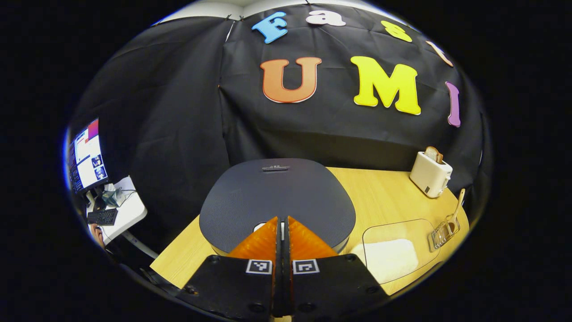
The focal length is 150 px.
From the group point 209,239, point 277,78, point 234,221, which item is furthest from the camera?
point 277,78

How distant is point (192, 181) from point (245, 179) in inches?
27.58

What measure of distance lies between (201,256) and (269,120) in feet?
2.12

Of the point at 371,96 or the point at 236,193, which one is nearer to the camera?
the point at 236,193

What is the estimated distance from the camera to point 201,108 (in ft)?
2.07

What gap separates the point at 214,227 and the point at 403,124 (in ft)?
2.36

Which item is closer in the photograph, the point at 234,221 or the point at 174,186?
the point at 234,221

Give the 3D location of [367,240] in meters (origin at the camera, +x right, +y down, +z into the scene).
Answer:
(0.202, 0.219, 0.253)

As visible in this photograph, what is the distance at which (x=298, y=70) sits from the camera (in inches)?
20.97

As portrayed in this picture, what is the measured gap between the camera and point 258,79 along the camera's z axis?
604mm

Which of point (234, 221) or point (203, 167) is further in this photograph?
point (203, 167)

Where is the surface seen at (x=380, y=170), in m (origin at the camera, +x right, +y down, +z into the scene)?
(0.483, 0.046, 0.595)

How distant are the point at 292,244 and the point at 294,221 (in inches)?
1.49

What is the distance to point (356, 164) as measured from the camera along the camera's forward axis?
0.62m

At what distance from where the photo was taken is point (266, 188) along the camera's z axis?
7.34 inches

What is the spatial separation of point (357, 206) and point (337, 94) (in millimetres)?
505

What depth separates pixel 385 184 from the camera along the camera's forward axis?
47.5 cm

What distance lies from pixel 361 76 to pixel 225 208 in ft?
2.21

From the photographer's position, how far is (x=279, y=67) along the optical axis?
55.4 centimetres

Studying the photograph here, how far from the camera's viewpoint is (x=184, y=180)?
2.166ft

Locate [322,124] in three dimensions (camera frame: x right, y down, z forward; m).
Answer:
(0.164, -0.185, 0.580)

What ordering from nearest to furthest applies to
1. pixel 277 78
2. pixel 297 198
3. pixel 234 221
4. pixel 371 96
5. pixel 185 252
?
1. pixel 234 221
2. pixel 297 198
3. pixel 185 252
4. pixel 371 96
5. pixel 277 78

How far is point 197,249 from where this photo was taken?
0.760 feet
